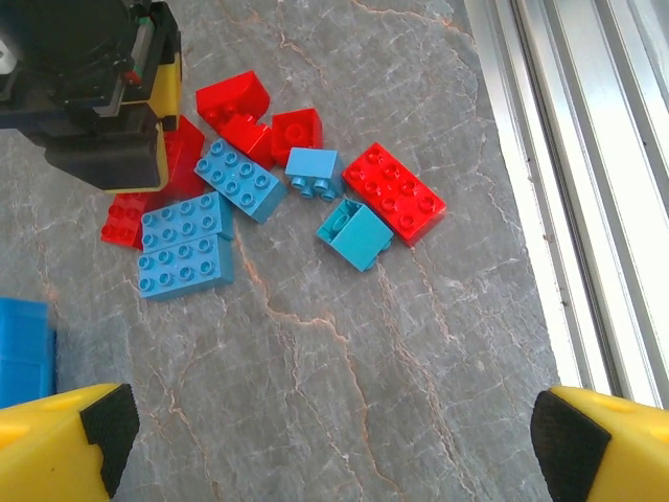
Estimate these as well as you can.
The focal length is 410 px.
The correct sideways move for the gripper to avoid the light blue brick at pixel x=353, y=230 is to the left.
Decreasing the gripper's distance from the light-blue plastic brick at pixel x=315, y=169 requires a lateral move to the left.
